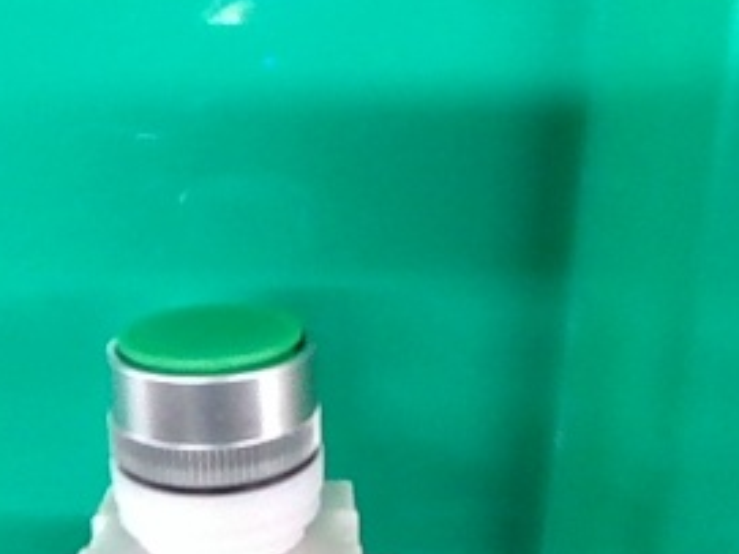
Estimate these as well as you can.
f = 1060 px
Q1. Tell me how far into the scene the green-capped white-bodied switch at column 214, row 487 sits, measured from the camera. [centimeters] Tell me briefly.
A1. I'd estimate 13.1 cm.

Q2. Tell me how far into the scene point column 563, row 257 sits, measured from the camera. [centimeters] Tell me briefly.
A2. I'd estimate 17.4 cm.

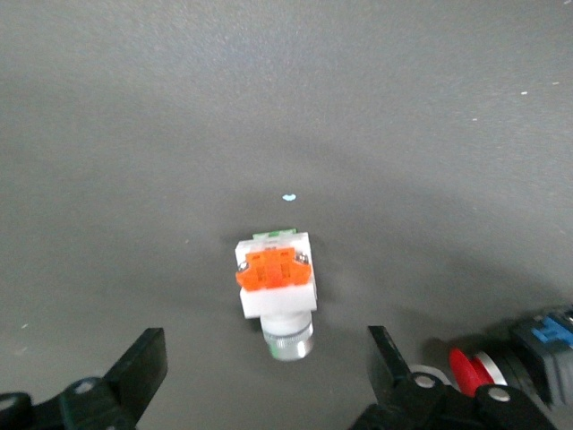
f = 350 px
Q3. Tell me how far into the scene the orange block at column 276, row 285 sits, measured from the camera. [centimeters] Tell me briefly.
A3. I'd estimate 16.9 cm.

Q4. Tell me how far into the scene point column 29, row 285 sits, measured from the camera. [centimeters] Tell me briefly.
A4. I'd estimate 20.8 cm.

